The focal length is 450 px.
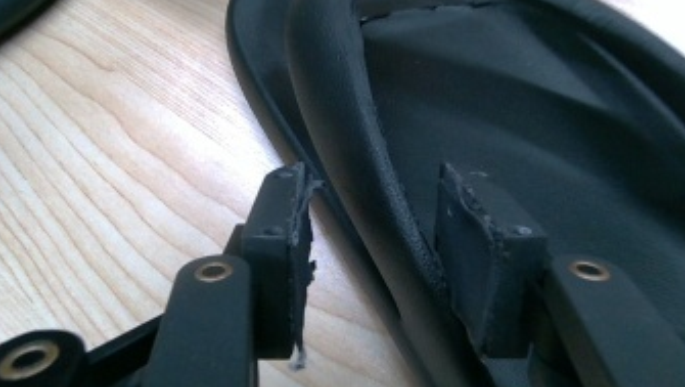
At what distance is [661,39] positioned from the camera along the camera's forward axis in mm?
155

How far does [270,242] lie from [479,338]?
4.1 centimetres

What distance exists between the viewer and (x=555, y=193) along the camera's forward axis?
14.6cm

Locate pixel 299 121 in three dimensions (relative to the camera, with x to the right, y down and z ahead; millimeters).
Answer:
(-16, -27, 166)

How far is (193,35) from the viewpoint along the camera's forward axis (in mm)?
204

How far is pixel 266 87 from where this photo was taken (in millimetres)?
177

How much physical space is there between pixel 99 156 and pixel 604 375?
18.8cm

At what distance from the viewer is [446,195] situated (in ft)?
0.32

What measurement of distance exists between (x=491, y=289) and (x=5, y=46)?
260 mm

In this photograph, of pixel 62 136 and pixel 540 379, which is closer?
pixel 540 379

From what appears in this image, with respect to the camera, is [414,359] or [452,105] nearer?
[414,359]

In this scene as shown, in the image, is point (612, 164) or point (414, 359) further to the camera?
point (612, 164)

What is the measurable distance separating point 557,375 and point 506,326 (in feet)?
0.04

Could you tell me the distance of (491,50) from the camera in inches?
6.76

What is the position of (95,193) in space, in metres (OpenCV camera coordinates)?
(-0.098, 0.000, 0.174)

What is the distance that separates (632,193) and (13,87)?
0.858 feet

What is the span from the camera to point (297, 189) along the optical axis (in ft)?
0.29

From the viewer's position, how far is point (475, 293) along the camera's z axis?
0.263 ft

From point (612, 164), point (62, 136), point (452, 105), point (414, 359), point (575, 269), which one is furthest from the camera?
point (62, 136)

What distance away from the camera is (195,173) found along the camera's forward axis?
0.564 feet

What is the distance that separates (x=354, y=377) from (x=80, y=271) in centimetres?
10.6

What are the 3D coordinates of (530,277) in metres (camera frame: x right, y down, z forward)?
(0.031, 0.014, 0.073)

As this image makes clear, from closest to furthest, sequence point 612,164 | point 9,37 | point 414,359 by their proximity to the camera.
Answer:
point 414,359
point 612,164
point 9,37
